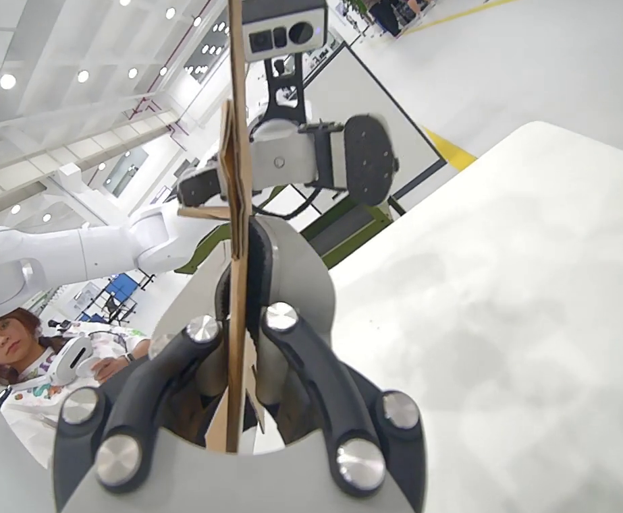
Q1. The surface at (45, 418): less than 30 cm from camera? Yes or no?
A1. no

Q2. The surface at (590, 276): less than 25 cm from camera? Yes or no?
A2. no

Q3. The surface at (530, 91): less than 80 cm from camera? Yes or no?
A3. no

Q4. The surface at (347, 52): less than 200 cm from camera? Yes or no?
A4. yes

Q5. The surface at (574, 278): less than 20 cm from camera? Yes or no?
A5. no

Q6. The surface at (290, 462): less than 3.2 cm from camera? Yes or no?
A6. no

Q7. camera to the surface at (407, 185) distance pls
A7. roughly 153.2 cm

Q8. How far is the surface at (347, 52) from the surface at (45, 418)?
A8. roughly 176.2 cm

